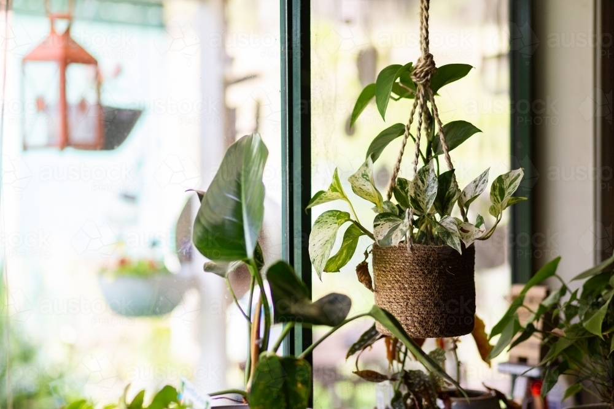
Query: Along the viewing direction, how far away is the green leaf near 233,203, in cm? Roughly is fine.
Result: 121 cm
Query: I'm wondering how far the green plant stem near 264,304 is from the hanging pothos plant near 415,193. Answer in cm. Roughly is fine.
Result: 30 cm
Query: What's the z-distance of the hanging pothos plant near 415,193 from the camera, in cm? Roughly is fine.
Result: 132 cm
Query: Along the viewing direction, how far away is the woven jute hanging basket near 427,289, in cm? Roughly is fine.
Result: 132 cm
Query: How far off is the green plant stem near 264,304 from whoever took this picture, in cm? Roughly is fine.
Result: 121 cm
